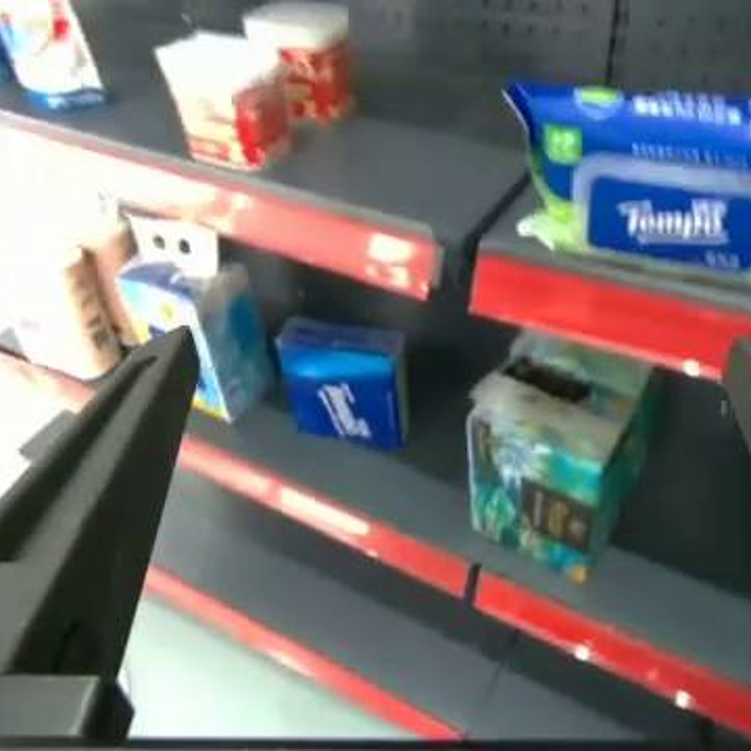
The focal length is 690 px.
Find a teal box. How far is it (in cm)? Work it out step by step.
Position in the image: (172, 299)
Edges: (176, 263), (224, 418)
Size in the image = sqrt((224 - 176)^2 + (418 - 263)^2) = 162 px
True size ≈ 18.9 cm
Depth = focal length * true size / size in the image = 690 * 18.9 / 162 = 80.5 cm
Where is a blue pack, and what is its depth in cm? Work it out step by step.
Position in the image: (699, 184)
Edges: (708, 271), (719, 96)
Size in the image = sqrt((719 - 708)^2 + (271 - 96)^2) = 175 px
True size ≈ 9.1 cm
Depth = focal length * true size / size in the image = 690 * 9.1 / 175 = 35.9 cm
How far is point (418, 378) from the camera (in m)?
0.88
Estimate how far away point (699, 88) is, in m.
0.57
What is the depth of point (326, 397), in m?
0.76
